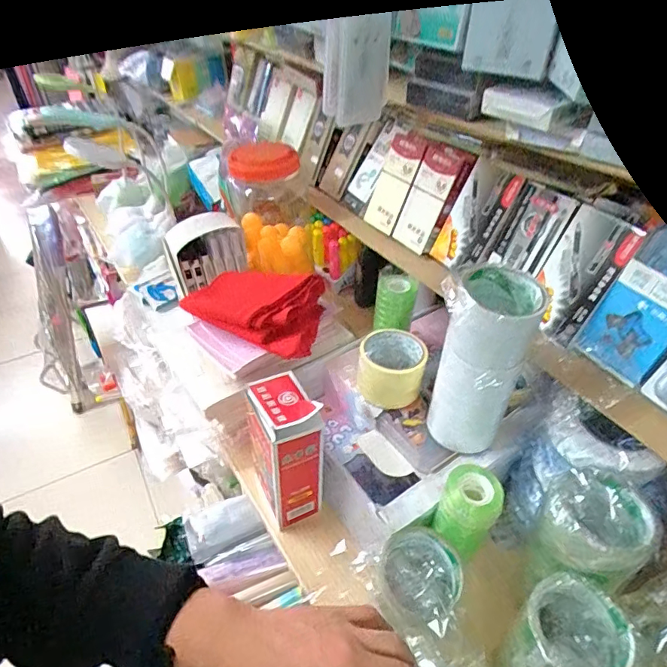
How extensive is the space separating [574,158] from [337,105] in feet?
0.889

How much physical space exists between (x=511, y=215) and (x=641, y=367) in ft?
0.804

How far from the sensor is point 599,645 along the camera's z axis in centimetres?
41.4

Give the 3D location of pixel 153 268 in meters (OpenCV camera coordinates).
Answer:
(-0.390, -0.141, 1.016)

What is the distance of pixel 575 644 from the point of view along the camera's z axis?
42.5 centimetres

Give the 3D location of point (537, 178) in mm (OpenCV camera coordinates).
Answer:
(258, -197, 593)

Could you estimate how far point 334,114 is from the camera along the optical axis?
56.4 cm

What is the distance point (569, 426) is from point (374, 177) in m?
0.512

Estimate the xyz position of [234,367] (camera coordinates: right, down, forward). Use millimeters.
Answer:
(-138, 48, 652)

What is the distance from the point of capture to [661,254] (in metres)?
0.492

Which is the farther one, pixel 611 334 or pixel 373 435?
pixel 373 435

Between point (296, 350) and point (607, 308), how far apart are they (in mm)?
392

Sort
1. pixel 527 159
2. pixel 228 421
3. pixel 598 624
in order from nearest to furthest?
1. pixel 598 624
2. pixel 527 159
3. pixel 228 421

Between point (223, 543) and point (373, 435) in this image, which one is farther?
point (223, 543)

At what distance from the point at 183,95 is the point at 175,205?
0.342m

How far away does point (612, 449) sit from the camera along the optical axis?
495 millimetres

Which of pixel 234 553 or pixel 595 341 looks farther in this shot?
pixel 234 553

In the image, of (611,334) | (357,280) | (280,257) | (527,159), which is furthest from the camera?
(357,280)

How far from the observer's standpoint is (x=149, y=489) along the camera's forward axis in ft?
5.804

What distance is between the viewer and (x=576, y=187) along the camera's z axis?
1.851 feet

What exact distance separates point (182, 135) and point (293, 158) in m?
0.909

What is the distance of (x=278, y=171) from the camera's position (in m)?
0.778

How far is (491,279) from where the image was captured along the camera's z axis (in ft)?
1.682
